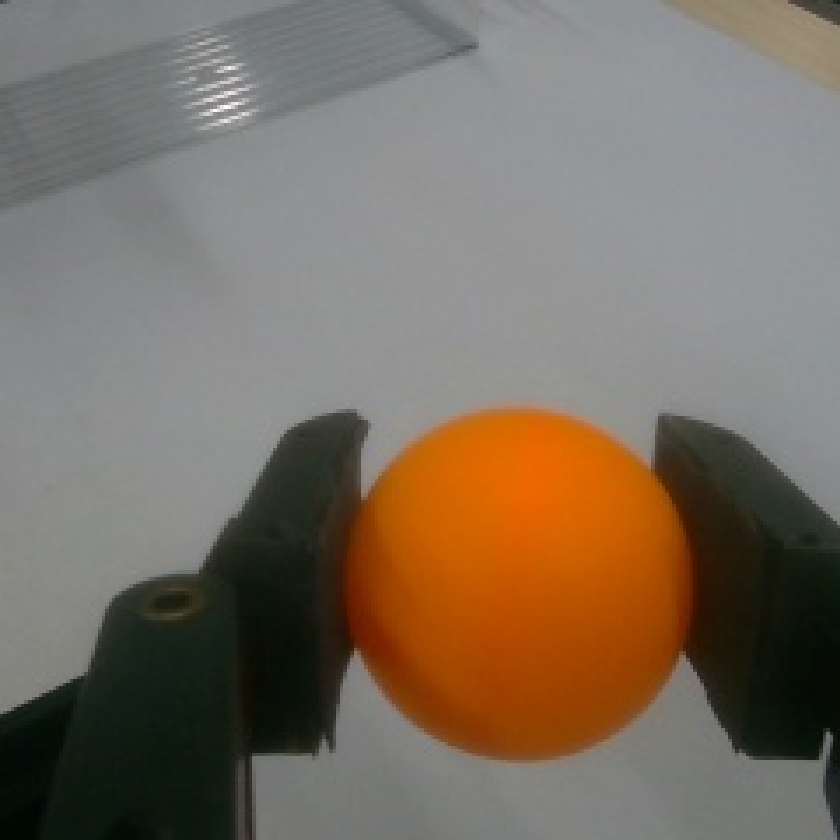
I'm about to grab the orange ball at pixel (516, 561). How wide is it? Roughly is fine. Say it as you would aloud.
Answer: four centimetres
Depth to the orange ball at pixel (516, 561), please. Roughly is fine. Say it as you would aloud.
Answer: seven centimetres
